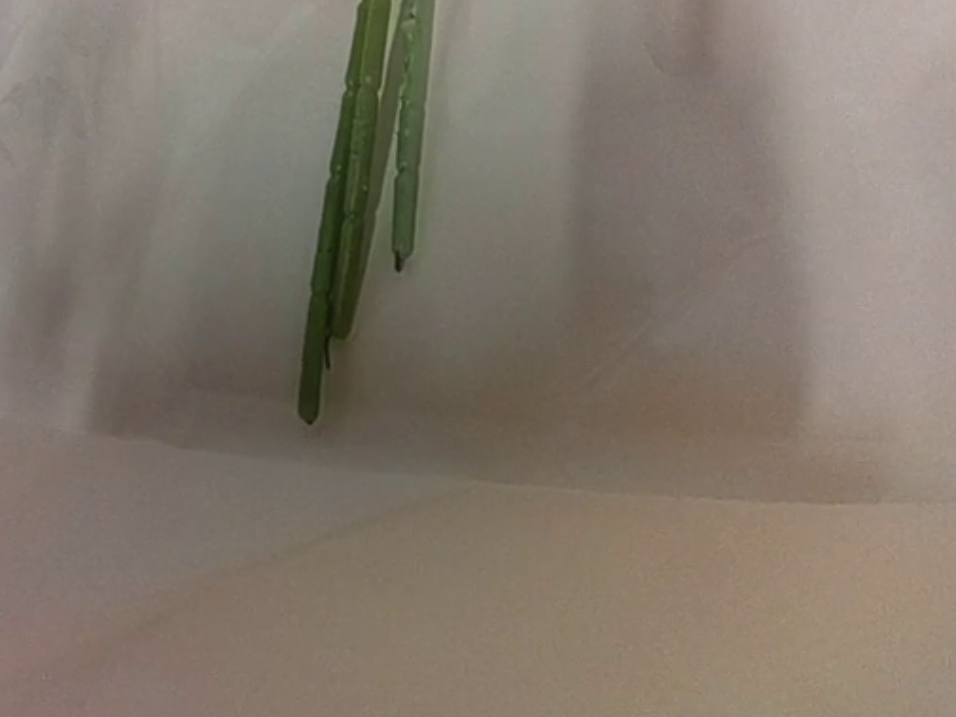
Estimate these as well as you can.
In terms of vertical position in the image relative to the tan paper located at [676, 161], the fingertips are further down.
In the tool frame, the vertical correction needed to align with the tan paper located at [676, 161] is 6 cm up.
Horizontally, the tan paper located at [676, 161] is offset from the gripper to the right.
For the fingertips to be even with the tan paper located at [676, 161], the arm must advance 9 cm.
